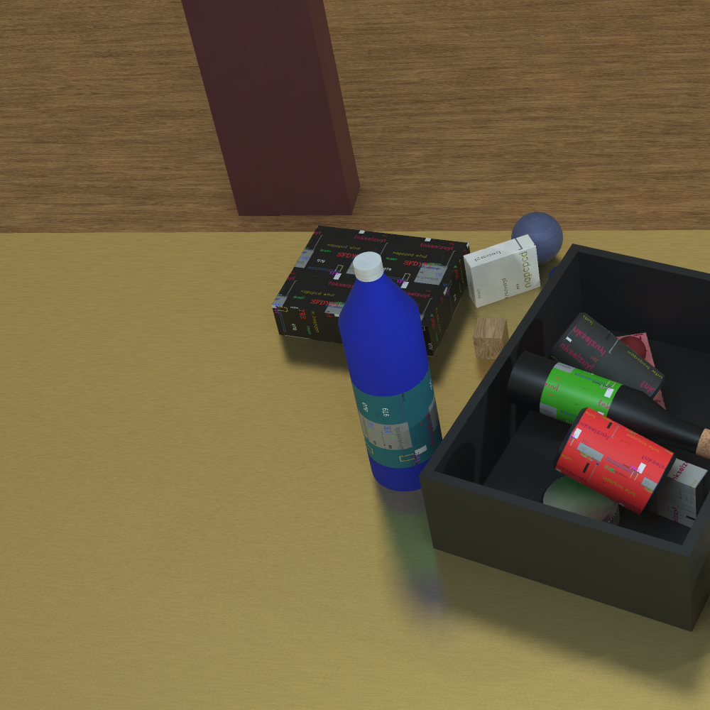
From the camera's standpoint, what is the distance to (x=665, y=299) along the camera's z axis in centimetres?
193.7

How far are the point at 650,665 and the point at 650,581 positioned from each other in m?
0.09

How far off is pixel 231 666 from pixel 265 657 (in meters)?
0.04

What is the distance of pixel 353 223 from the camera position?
3.65 meters

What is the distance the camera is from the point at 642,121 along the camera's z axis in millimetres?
3749

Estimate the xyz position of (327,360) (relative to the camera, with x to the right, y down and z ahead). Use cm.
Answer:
(-3.4, 0.7, 206.7)

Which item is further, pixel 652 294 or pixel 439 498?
pixel 652 294

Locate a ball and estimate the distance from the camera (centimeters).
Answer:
(540, 233), 208.9 centimeters

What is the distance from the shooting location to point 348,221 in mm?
3654

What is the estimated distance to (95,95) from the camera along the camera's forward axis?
4.20 metres

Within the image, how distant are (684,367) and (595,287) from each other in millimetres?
143

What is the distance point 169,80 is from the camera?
4.20 m

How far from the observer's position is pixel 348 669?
1716 mm

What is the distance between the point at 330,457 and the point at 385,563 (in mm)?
181

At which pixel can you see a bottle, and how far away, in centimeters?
[602,396], 176.5 centimeters

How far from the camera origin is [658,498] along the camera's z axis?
1.77 meters

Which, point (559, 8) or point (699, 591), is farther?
point (559, 8)

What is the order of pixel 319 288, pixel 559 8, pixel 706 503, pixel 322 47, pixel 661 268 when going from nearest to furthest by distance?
pixel 706 503 → pixel 661 268 → pixel 319 288 → pixel 322 47 → pixel 559 8

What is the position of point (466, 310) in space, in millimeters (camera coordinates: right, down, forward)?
(142, -57, 2093)
